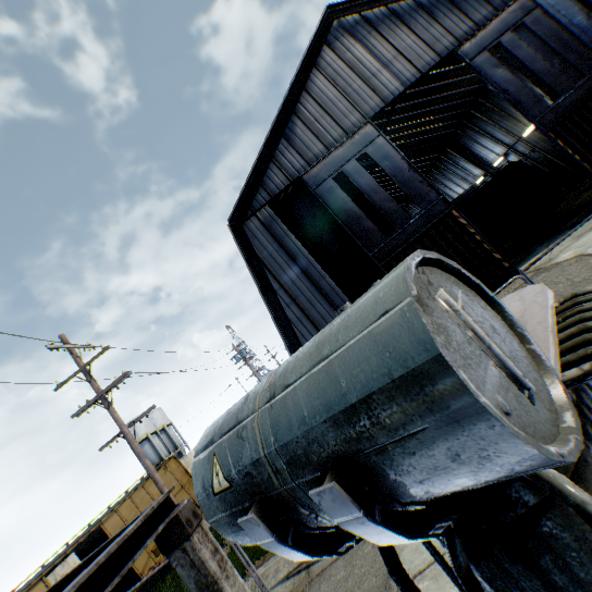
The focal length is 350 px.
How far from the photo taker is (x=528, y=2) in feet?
61.5

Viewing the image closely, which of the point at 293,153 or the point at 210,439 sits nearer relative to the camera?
the point at 210,439

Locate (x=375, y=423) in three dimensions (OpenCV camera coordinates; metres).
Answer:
(0.26, 0.41, 1.13)

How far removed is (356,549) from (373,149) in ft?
55.2

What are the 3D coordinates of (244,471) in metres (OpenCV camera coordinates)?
(-0.25, 0.84, 1.64)

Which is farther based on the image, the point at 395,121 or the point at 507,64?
the point at 395,121

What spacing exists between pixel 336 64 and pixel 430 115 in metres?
16.0

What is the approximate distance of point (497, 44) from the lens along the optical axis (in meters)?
18.6

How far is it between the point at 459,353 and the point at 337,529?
3.95ft

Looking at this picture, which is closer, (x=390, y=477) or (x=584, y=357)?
(x=390, y=477)

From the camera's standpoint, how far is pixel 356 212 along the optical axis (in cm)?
1759

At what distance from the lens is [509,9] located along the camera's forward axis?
61.5 ft

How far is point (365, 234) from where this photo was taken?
17.4m

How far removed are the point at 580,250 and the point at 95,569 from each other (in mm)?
16417

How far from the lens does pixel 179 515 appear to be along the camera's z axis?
3.15 m

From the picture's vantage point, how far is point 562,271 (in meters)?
12.8

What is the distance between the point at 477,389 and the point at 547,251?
756 inches

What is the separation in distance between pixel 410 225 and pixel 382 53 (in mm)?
9605

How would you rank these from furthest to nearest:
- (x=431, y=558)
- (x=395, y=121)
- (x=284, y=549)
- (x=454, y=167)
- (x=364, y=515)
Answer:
(x=454, y=167) > (x=395, y=121) > (x=431, y=558) > (x=284, y=549) > (x=364, y=515)

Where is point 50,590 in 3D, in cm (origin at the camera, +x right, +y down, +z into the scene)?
(-239, 287, 321)

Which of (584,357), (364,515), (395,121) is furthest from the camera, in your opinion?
(395,121)

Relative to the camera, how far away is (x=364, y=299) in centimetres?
134

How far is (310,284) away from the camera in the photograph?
56.9 feet
